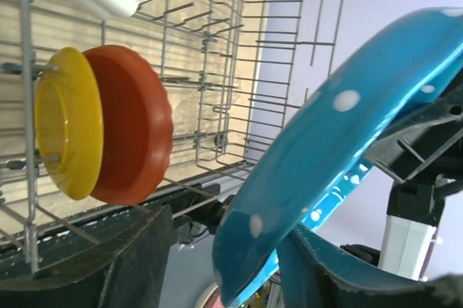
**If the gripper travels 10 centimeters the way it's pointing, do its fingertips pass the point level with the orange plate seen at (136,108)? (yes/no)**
no

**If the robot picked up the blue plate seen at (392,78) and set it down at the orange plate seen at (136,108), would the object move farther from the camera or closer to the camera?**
farther

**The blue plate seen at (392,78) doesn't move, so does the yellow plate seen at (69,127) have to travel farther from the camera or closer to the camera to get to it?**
closer

